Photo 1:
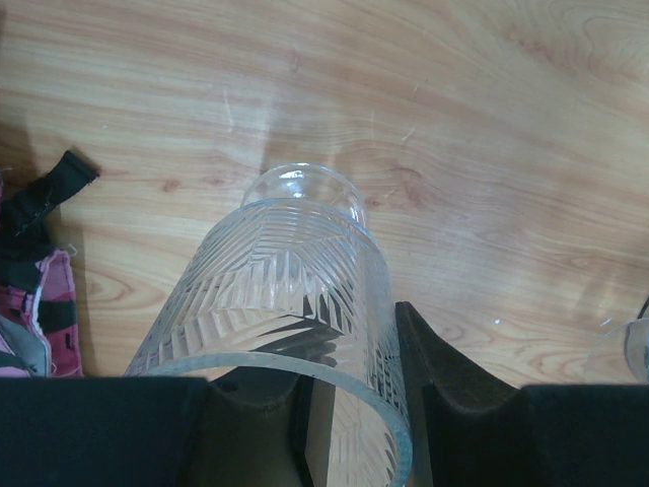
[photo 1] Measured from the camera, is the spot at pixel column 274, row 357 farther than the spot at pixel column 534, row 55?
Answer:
no
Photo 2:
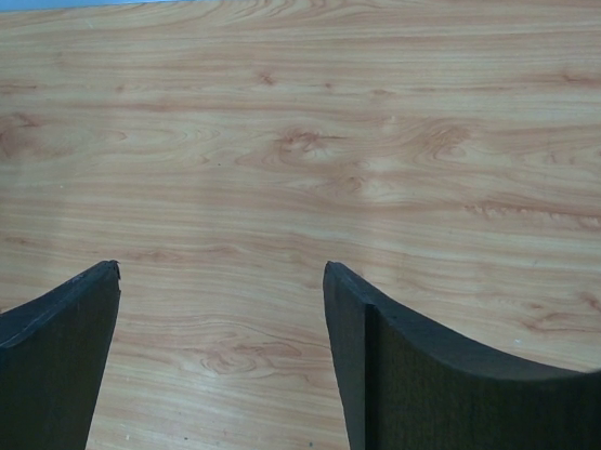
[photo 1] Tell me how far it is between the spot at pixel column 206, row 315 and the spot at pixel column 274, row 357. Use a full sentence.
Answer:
The spot at pixel column 274, row 357 lies at a distance from the spot at pixel column 206, row 315 of about 0.8 inches.
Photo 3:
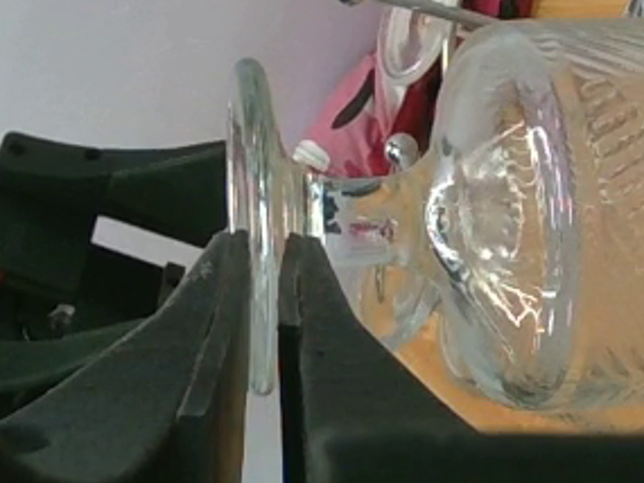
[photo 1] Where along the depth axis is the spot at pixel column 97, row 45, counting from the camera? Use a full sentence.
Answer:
The spot at pixel column 97, row 45 is at a depth of 7.4 inches.
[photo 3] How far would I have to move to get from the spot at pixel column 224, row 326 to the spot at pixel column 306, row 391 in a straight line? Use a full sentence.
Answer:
In the real scene, the spot at pixel column 224, row 326 and the spot at pixel column 306, row 391 are separated by 0.8 inches, point to point.
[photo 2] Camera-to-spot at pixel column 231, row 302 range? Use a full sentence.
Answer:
The spot at pixel column 231, row 302 has a depth from the camera of 15.2 inches.
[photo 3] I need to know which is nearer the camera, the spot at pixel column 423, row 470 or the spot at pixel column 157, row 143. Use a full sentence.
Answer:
Out of the spot at pixel column 423, row 470 and the spot at pixel column 157, row 143, closest to the camera is the spot at pixel column 423, row 470.
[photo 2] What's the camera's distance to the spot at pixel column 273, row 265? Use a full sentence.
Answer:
The scene depth at the spot at pixel column 273, row 265 is 15.3 inches.
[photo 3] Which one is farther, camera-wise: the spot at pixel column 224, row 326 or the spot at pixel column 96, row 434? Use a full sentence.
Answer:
Out of the spot at pixel column 224, row 326 and the spot at pixel column 96, row 434, the one further from the camera is the spot at pixel column 224, row 326.
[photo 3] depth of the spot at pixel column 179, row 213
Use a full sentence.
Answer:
The estimated depth of the spot at pixel column 179, row 213 from the camera is 16.4 inches.
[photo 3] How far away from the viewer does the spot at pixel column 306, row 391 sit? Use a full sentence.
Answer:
The spot at pixel column 306, row 391 has a depth from the camera of 3.4 inches.
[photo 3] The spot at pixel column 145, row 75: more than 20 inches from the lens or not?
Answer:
yes
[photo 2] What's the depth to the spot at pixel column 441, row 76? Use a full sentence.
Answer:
The camera is separated from the spot at pixel column 441, row 76 by 15.9 inches.
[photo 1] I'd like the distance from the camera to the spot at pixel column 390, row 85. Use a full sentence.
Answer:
The scene depth at the spot at pixel column 390, row 85 is 7.3 inches.
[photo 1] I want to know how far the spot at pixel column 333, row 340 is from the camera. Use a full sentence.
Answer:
The spot at pixel column 333, row 340 sits 3.6 inches from the camera.
